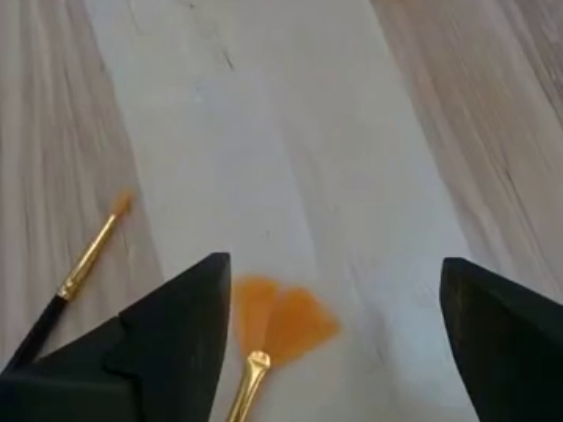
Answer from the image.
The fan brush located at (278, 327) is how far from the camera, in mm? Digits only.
141
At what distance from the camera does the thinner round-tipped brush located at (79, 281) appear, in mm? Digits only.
145
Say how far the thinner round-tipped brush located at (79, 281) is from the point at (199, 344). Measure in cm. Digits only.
7.7
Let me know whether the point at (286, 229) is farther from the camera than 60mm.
yes
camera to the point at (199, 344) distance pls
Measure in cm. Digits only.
8.3
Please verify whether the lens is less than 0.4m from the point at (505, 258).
yes
